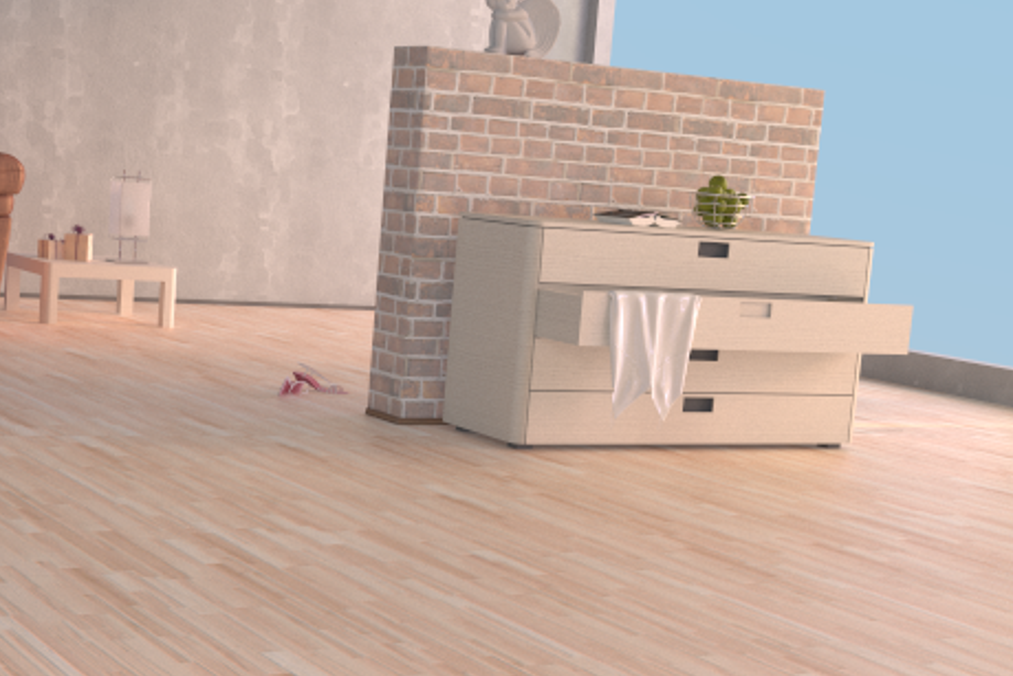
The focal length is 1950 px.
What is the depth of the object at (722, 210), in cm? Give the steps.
Opposite edges: (693, 207), (750, 207)
Actual span ~ 16.5 cm
Span in the image = 750 - 693 = 57 px
Depth = focal length * actual span / span in the image = 1950 * 16.5 / 57 = 564.5 cm
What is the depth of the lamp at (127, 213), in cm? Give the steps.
Opposite edges: (131, 176), (129, 261)
Actual span ~ 34.4 cm
Span in the image = sqrt((131 - 129)**2 + (261 - 176)**2) = 85 px
Depth = focal length * actual span / span in the image = 1950 * 34.4 / 85 = 789.2 cm
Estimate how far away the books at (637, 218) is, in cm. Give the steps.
Opposite edges: (595, 213), (679, 221)
Actual span ~ 23.9 cm
Span in the image = sqrt((679 - 595)**2 + (221 - 213)**2) = 84 px
Depth = focal length * actual span / span in the image = 1950 * 23.9 / 84 = 554.8 cm
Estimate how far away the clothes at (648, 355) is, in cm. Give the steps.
Opposite edges: (659, 291), (660, 419)
Actual span ~ 33.7 cm
Span in the image = sqrt((660 - 659)**2 + (419 - 291)**2) = 128 px
Depth = focal length * actual span / span in the image = 1950 * 33.7 / 128 = 513.4 cm
